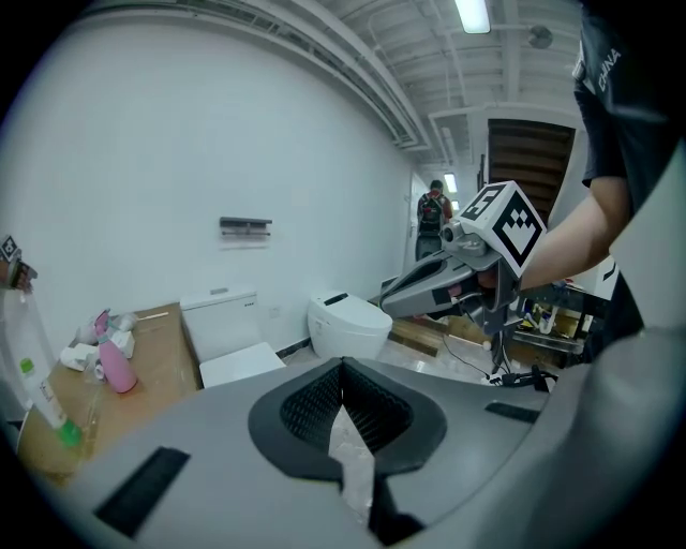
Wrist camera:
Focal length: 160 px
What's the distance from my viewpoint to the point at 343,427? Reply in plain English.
Around 738 mm.
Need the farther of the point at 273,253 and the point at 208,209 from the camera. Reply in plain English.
I think the point at 273,253.
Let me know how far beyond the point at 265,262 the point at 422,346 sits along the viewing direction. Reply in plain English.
The point at 422,346 is 385 mm farther back.
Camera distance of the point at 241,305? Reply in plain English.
Roughly 729 mm from the viewpoint.
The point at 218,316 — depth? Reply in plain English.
Close to 644 mm.
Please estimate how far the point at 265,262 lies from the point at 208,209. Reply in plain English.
It comes to 485 mm.
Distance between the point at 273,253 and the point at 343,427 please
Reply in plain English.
approx 1201 mm
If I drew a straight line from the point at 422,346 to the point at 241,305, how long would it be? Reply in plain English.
The distance is about 1577 mm.
